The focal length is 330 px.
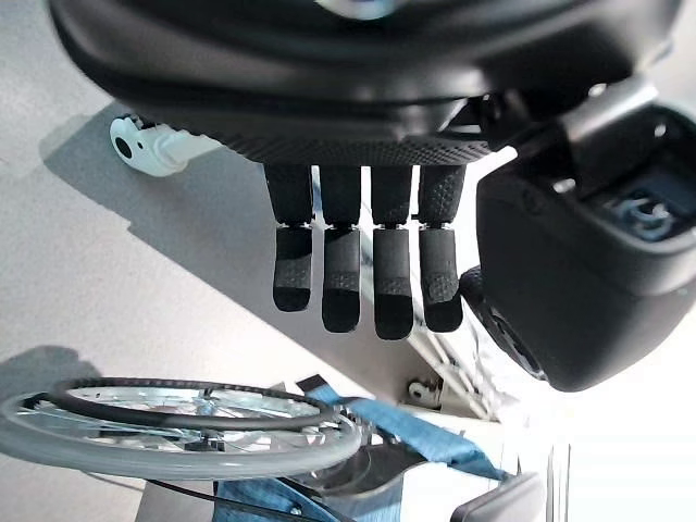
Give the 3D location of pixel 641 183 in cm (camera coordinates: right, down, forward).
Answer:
(4.3, -1.4, 5.2)

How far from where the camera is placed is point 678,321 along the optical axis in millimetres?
59

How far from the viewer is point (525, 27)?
0.132ft

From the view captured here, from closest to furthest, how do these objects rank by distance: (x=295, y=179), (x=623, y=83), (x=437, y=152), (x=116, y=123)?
(x=623, y=83) < (x=437, y=152) < (x=295, y=179) < (x=116, y=123)

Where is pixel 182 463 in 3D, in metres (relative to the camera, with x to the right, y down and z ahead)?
(-0.103, 0.108, 0.187)

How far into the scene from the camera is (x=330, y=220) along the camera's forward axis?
155 mm

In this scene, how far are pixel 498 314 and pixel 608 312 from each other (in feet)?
0.10

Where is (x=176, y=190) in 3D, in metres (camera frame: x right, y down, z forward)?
(-0.379, -0.166, 0.669)

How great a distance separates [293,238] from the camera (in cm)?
15.3

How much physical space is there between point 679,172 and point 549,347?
41 millimetres

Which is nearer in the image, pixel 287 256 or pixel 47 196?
pixel 287 256

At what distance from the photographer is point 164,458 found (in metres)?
0.16

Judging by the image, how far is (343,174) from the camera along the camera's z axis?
0.13 meters

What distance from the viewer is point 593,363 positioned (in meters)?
0.07

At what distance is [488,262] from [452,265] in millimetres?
63

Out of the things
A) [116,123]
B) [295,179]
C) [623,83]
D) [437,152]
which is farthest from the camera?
[116,123]

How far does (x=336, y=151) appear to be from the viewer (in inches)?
3.13

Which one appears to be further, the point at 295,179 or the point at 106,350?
the point at 106,350

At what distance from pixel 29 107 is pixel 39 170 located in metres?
0.10

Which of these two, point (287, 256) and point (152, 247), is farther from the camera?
point (152, 247)

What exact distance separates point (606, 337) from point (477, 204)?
35 millimetres

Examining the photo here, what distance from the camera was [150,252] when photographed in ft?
2.18

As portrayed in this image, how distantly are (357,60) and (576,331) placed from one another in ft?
0.20
